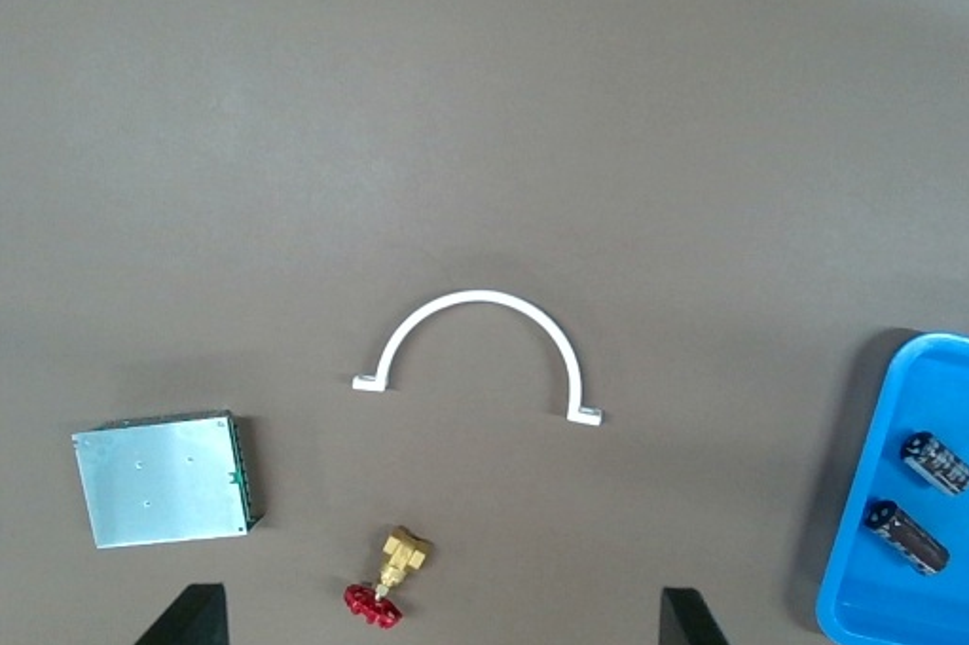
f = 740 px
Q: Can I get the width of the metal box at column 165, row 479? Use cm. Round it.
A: 14 centimetres
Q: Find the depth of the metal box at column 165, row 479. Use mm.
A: 588 millimetres
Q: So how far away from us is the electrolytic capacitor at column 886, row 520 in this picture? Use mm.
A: 575 millimetres
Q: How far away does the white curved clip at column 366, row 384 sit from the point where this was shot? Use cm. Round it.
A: 58 centimetres
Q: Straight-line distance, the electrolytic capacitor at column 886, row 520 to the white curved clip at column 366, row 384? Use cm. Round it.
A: 42 centimetres
